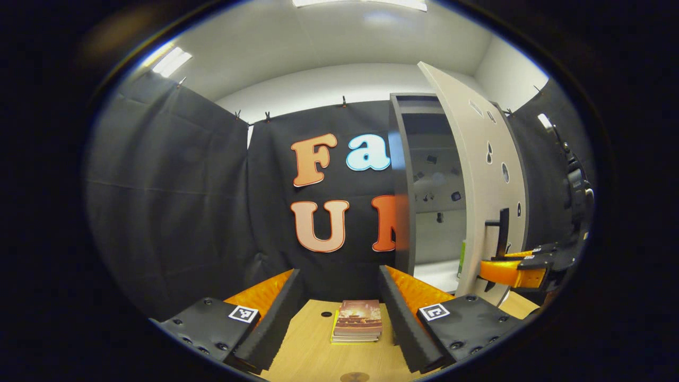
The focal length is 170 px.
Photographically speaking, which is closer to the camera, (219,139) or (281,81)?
(219,139)

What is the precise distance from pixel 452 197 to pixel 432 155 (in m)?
0.22

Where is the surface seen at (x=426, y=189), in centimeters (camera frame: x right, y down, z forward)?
(35.6, -1.5, 62.9)

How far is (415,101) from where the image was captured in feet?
1.30

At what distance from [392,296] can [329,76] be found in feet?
5.63

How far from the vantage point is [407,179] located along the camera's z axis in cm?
36.4

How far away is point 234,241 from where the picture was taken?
76.0 centimetres

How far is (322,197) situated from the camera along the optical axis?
859 millimetres

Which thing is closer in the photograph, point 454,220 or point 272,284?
point 272,284

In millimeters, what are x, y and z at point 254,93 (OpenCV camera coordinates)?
(-953, -1267, 1404)

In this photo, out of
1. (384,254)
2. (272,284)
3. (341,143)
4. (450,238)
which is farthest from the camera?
(341,143)

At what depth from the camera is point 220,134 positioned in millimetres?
749

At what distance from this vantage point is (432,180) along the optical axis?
24.75 inches

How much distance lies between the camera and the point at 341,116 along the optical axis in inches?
37.76

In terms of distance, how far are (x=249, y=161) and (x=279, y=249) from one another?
647 mm

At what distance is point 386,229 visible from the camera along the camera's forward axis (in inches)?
29.02
